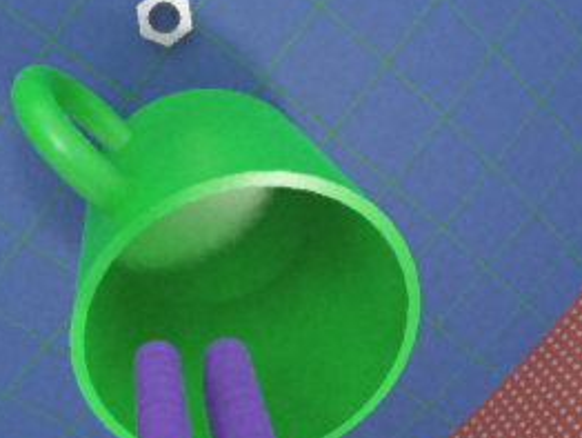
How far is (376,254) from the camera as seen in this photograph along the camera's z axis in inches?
6.68

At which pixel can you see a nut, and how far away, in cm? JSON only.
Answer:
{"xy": [176, 30], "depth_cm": 19.0}

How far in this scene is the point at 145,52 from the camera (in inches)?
7.82

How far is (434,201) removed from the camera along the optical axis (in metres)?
0.248

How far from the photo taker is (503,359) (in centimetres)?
29.2

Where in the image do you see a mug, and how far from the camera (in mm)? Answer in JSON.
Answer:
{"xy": [223, 259], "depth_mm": 230}
